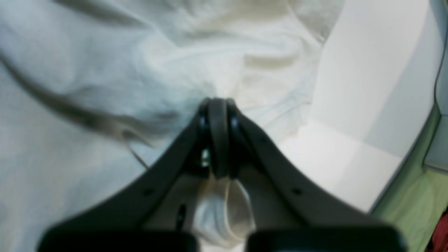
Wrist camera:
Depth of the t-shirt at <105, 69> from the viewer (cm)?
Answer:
11.0 centimeters
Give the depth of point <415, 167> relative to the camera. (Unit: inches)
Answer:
12.3 inches
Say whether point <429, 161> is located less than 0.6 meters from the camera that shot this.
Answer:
yes
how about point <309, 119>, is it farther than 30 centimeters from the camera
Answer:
no
